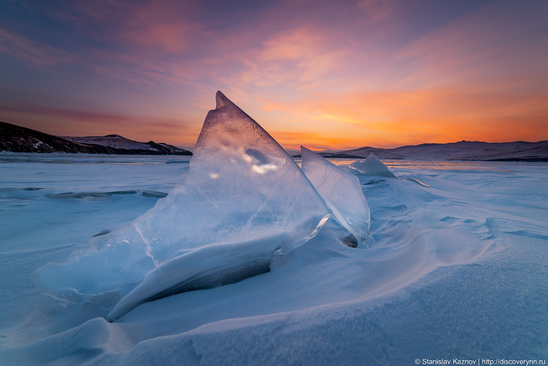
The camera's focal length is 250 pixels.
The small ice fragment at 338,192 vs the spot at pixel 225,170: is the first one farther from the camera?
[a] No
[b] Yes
b
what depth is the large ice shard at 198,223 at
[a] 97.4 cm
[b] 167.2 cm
a
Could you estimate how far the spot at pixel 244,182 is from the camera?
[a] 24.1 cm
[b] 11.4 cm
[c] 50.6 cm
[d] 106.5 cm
d
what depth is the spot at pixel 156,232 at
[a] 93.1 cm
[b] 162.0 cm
a
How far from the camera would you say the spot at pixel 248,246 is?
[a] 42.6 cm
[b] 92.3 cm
b
